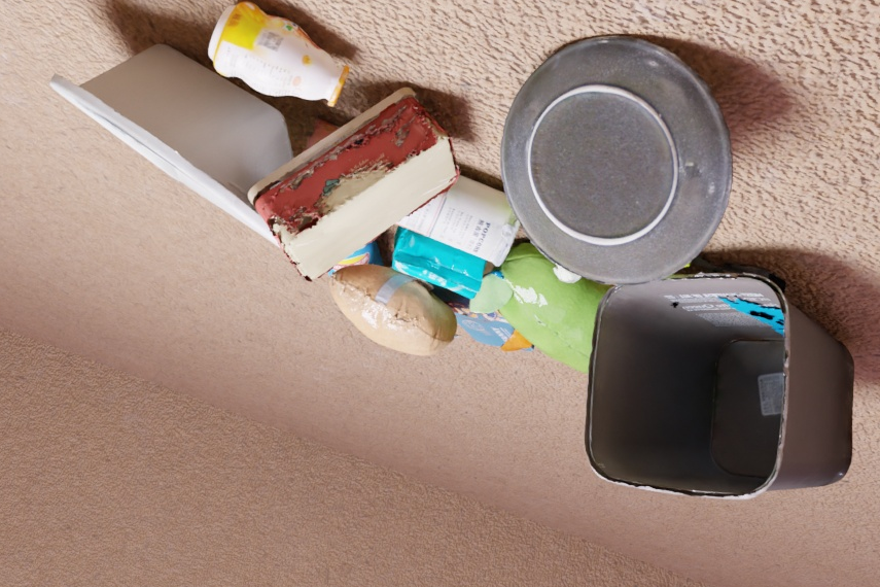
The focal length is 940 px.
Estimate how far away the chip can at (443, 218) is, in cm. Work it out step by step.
Opposite edges: (306, 142), (518, 232)
Real size parallel to the image plane ≈ 22.0 cm
Size in pixels = √((518 - 306)² + (232 - 142)²) = 230 px
Distance = focal length × real size / size in pixels = 940 × 22.0 / 230 = 89.9 cm
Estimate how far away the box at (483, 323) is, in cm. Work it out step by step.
Opposite edges: (432, 288), (533, 347)
Real size parallel to the image plane ≈ 14.0 cm
Size in pixels = √((533 - 432)² + (347 - 288)²) = 117 px
Distance = focal length × real size / size in pixels = 940 × 14.0 / 117 = 112.5 cm
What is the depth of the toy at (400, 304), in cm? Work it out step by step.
Opposite edges: (329, 281), (453, 337)
Real size parallel to the image plane ≈ 15.2 cm
Size in pixels = √((453 - 329)² + (337 - 281)²) = 136 px
Distance = focal length × real size / size in pixels = 940 × 15.2 / 136 = 105.1 cm
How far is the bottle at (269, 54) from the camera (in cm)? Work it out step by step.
Opposite edges: (213, 28), (342, 88)
Real size parallel to the image plane ≈ 11.5 cm
Size in pixels = √((342 - 213)² + (88 - 28)²) = 142 px
Distance = focal length × real size / size in pixels = 940 × 11.5 / 142 = 76.1 cm
